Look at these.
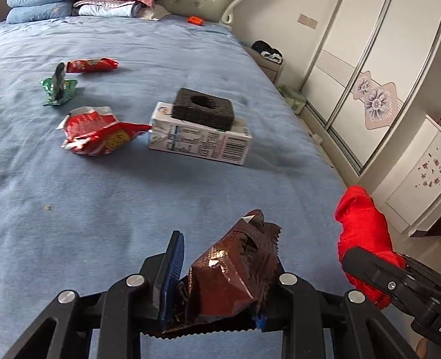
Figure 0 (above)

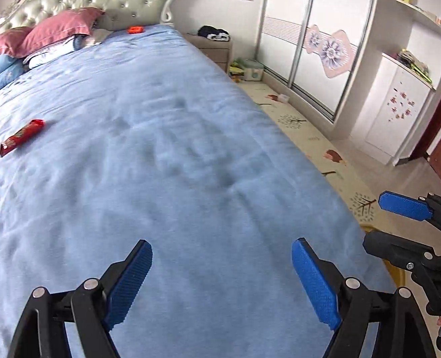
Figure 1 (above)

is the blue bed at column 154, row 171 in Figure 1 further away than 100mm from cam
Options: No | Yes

Yes

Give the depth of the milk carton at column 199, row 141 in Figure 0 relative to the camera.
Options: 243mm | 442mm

243mm

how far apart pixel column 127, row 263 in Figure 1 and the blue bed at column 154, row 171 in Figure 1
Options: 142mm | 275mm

142mm

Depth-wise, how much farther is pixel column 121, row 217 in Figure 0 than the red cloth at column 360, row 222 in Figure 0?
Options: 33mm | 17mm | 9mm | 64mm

33mm

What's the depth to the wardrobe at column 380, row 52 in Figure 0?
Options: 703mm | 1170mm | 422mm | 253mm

1170mm

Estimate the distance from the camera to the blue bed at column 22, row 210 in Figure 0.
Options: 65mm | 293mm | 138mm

138mm

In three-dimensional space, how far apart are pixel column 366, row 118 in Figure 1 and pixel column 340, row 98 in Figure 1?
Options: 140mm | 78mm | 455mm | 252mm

252mm

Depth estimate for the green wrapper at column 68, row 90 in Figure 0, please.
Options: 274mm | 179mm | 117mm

274mm

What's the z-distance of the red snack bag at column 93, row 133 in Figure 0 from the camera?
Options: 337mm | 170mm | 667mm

170mm

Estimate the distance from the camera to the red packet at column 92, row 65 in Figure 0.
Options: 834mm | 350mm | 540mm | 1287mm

350mm

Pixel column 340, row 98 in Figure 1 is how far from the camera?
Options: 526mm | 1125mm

1125mm

